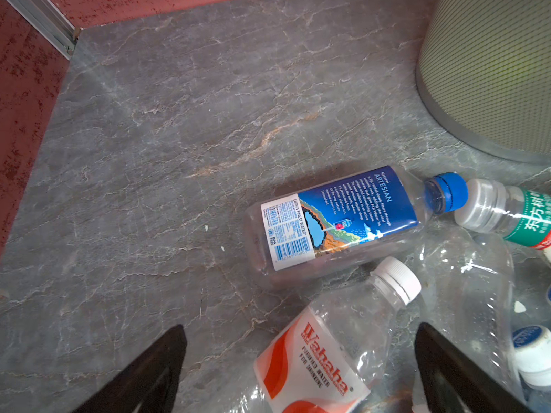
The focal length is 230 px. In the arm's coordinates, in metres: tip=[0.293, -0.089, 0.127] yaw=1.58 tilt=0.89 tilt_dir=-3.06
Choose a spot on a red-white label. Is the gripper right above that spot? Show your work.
Red-white label: at (305, 374)
Spot straight below the gripper: (306, 331)
Error right in the picture ≈ -0.001 m
Error up in the picture ≈ -0.022 m
Picture right, in the arm's axes = (cos(yaw), sin(yaw)) = (cos(1.58), sin(1.58)) = (-0.009, 1.000)
Picture up, in the arm's axes = (-sin(yaw), cos(yaw)) = (-1.000, -0.009)
Move = error right × picture right + error up × picture up = -0.001 × (-0.009, 1.000) + (-0.022) × (-1.000, -0.009) = (0.022, -0.001) m
Goal = tip + move = (0.293, -0.089) + (0.022, -0.001) = (0.315, -0.090) m
Length of the move = √(0.022² + (-0.001)²) = 0.022 m
Lined up (within 0.02 m)? 0.022 ≥ 0.02, so no
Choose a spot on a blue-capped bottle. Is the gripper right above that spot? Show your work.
Blue-capped bottle: at (321, 230)
Spot straight below the gripper: (306, 331)
Error right in the picture ≈ 0.013 m
Error up in the picture ≈ 0.059 m
Picture right, in the arm's axes = (cos(yaw), sin(yaw)) = (cos(1.58), sin(1.58)) = (-0.009, 1.000)
Picture up, in the arm's axes = (-sin(yaw), cos(yaw)) = (-1.000, -0.009)
Move = error right × picture right + error up × picture up = 0.013 × (-0.009, 1.000) + 0.059 × (-1.000, -0.009) = (-0.059, 0.012) m
Goal = tip + move = (0.293, -0.089) + (-0.059, 0.012) = (0.234, -0.077) m
Length of the move = √((-0.059)² + 0.012²) = 0.060 m
Lined up (within 0.02 m)? 0.060 ≥ 0.02, so no
